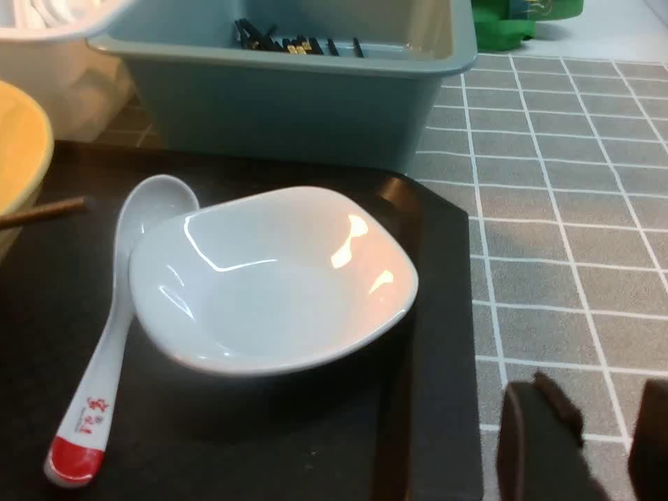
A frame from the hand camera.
- farther of the spot at pixel <406, 469> and the grey table at <597, 230>: The grey table at <597, 230>.
- front-most of the spot at pixel <596, 32>, the spot at pixel <172, 452>: The spot at pixel <172, 452>.
- camera-to-spot at pixel <305, 398> distance: 10.9 inches.
